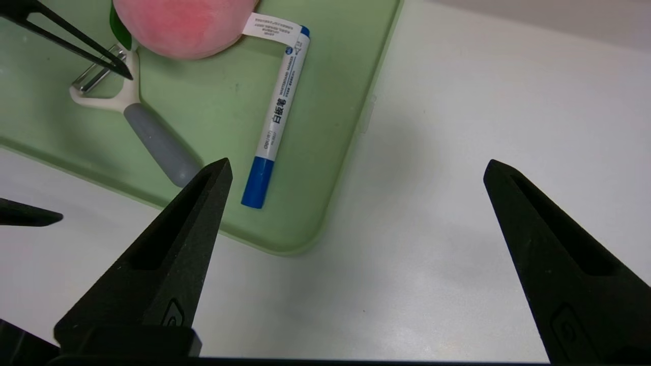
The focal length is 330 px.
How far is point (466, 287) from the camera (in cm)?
23.8
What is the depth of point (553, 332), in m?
0.076
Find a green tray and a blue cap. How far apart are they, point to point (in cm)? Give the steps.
Green tray: at (206, 94), depth ~ 27.5 cm
Blue cap: at (254, 194), depth ~ 25.0 cm
Gap across the image ~ 9.5 cm
Depth gap = 27.5 - 25.0 = 2.5 cm
Distance = sqrt(gap across the image**2 + depth gap**2) = sqrt(9.5**2 + 2.5**2) = 9.8 cm
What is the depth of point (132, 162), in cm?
27.8
